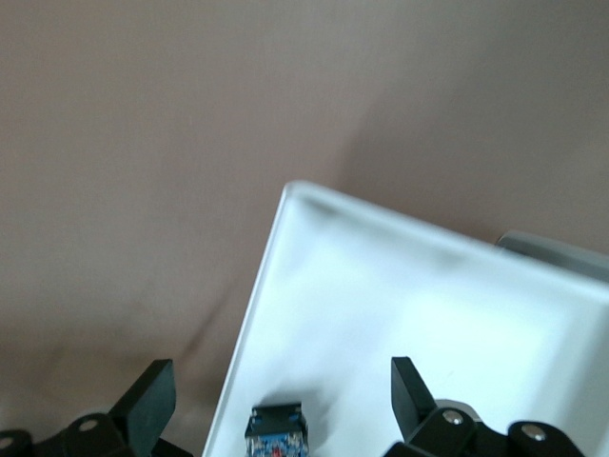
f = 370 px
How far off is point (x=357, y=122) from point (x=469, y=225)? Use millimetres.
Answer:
Roughly 127mm.
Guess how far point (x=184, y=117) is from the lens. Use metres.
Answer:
Estimated at 0.299m.
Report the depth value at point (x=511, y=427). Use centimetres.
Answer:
About 9.9cm.
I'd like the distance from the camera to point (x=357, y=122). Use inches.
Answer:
Estimated at 11.6in.
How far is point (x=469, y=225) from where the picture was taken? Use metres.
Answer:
0.307m, roughly.
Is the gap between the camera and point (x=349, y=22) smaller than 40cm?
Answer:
yep
